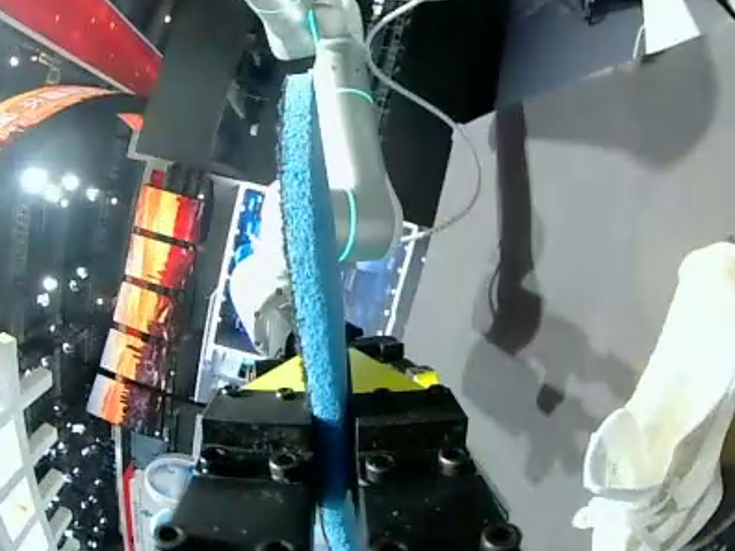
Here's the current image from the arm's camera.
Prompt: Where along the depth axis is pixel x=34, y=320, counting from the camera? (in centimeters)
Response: 424.3 centimeters

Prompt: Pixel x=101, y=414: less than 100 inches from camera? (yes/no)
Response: No

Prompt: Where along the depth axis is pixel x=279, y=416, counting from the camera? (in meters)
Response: 0.082 meters

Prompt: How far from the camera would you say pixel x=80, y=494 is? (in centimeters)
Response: 487.2 centimeters

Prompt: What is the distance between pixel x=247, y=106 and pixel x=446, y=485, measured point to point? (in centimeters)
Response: 274.5 centimeters

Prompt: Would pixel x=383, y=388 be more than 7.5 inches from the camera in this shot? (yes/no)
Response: No

